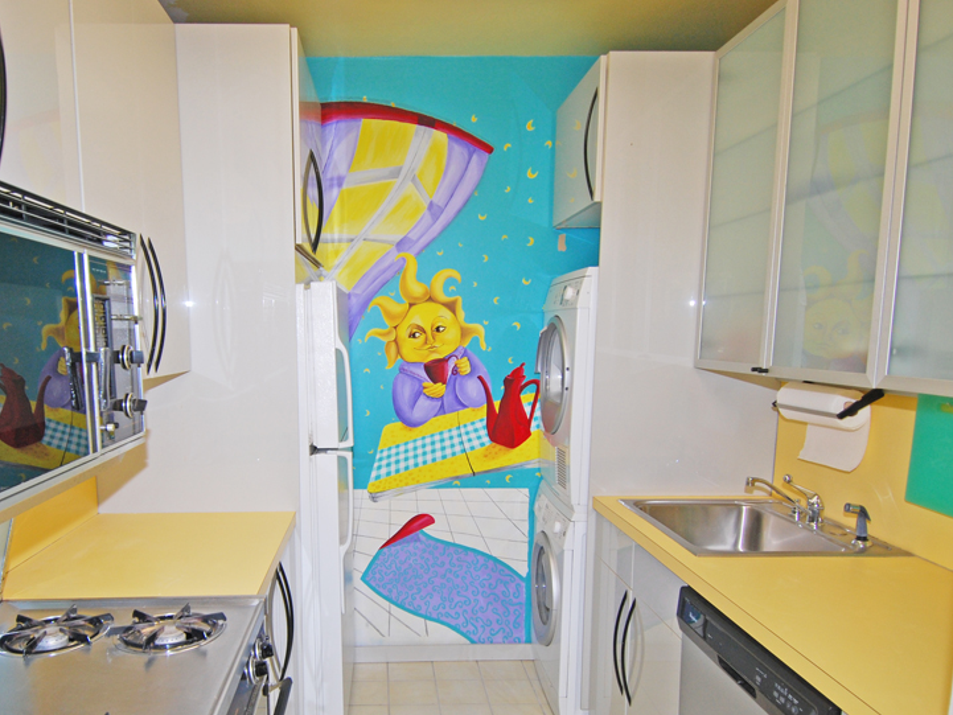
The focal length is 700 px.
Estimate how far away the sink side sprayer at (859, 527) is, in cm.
186.4
